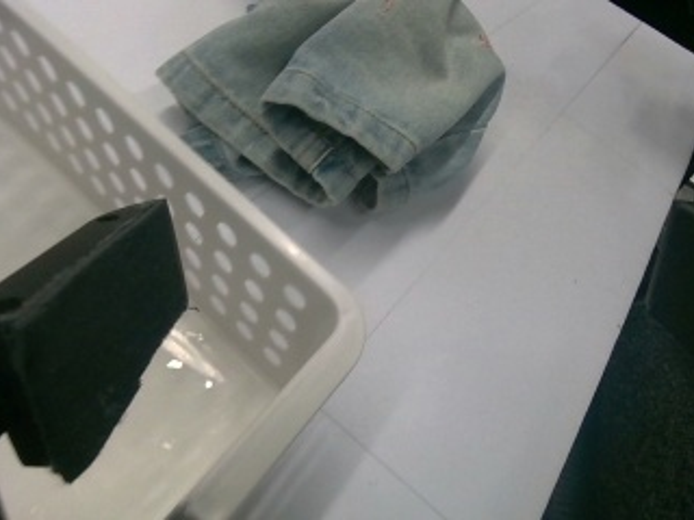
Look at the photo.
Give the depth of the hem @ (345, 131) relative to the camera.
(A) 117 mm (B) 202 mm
(B)
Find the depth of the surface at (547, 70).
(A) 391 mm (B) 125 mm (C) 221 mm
(A)
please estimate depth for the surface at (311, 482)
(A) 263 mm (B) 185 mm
(B)
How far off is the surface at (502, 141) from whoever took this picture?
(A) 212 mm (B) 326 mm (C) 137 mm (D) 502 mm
(B)
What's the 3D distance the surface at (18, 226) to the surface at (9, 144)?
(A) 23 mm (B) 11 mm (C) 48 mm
(C)
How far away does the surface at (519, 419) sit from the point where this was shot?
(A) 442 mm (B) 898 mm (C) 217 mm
(C)
